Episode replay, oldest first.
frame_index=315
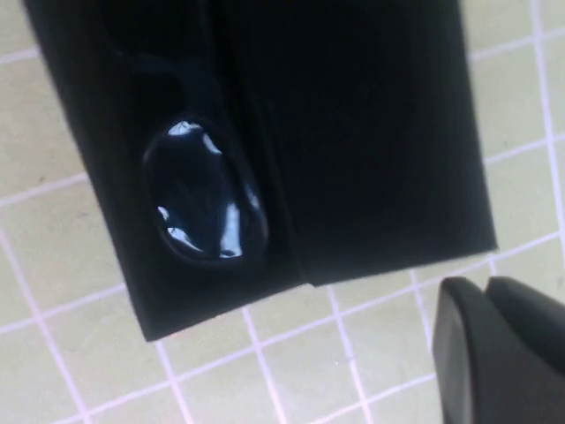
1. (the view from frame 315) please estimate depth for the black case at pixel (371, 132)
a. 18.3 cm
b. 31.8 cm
a
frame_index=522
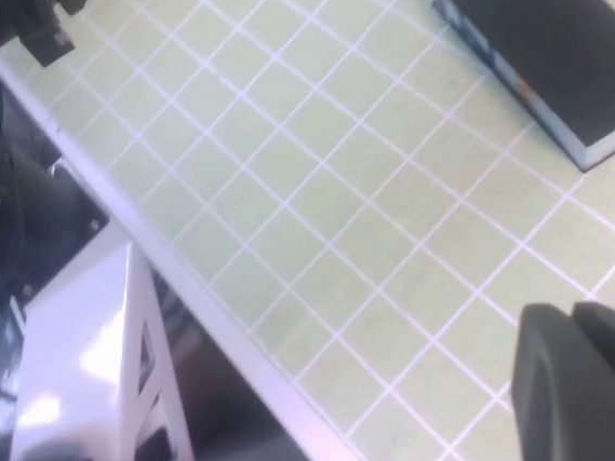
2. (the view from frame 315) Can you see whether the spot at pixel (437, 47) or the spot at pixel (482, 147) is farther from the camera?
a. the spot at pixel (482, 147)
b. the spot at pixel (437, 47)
a
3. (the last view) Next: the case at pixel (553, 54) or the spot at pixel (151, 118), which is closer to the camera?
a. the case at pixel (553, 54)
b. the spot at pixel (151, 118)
a
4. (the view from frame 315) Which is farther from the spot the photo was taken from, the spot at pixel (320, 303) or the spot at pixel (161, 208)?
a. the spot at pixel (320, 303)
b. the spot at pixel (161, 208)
a
